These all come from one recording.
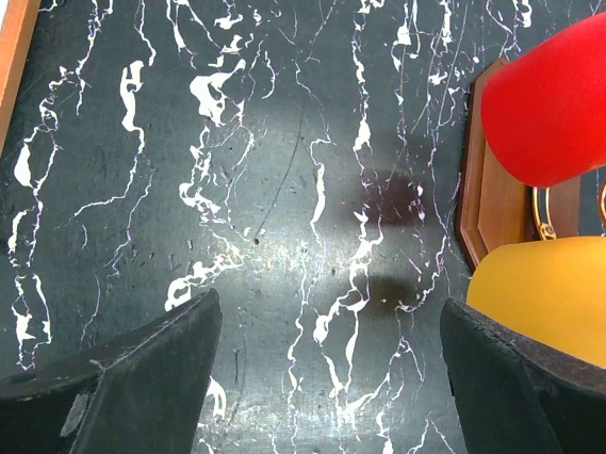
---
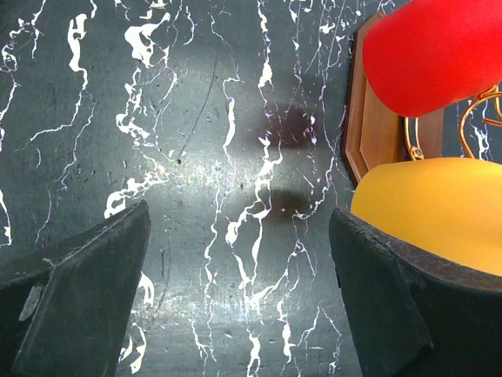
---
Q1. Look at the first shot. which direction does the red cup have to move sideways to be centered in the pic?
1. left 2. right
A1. 1. left

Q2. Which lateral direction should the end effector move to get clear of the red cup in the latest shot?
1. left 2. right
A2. 1. left

